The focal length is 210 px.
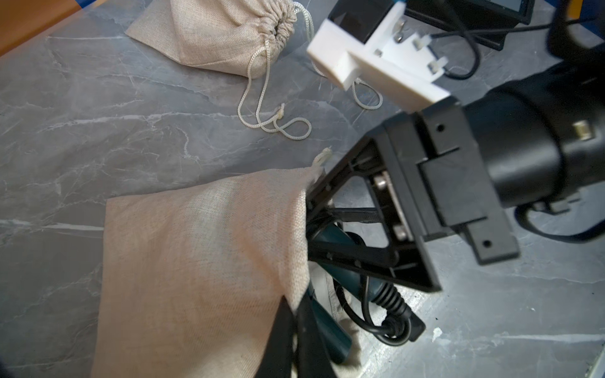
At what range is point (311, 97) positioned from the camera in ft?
0.901

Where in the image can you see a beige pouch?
[202,261]

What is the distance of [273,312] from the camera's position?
102 millimetres

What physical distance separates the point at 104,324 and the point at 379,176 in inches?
10.54

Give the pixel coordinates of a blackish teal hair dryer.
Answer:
(331, 322)

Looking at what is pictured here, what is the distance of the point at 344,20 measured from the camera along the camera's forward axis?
12.2 cm

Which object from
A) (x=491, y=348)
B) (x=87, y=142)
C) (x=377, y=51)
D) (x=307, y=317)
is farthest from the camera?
(x=87, y=142)

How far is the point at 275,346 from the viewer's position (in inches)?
2.58

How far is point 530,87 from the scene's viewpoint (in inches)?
3.95

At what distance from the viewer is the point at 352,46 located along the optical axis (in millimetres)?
121

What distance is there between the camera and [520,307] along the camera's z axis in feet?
0.711

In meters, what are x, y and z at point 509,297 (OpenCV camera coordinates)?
(0.221, 0.109, 0.219)

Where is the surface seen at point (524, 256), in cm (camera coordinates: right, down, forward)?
(24.8, 7.2, 23.0)

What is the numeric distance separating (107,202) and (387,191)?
28.5 cm

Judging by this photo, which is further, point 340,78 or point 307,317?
point 340,78

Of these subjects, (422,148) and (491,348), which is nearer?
(422,148)

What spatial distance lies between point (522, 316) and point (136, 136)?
0.461 m

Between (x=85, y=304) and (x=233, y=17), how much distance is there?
0.309 metres

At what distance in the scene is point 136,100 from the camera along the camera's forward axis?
0.268 m
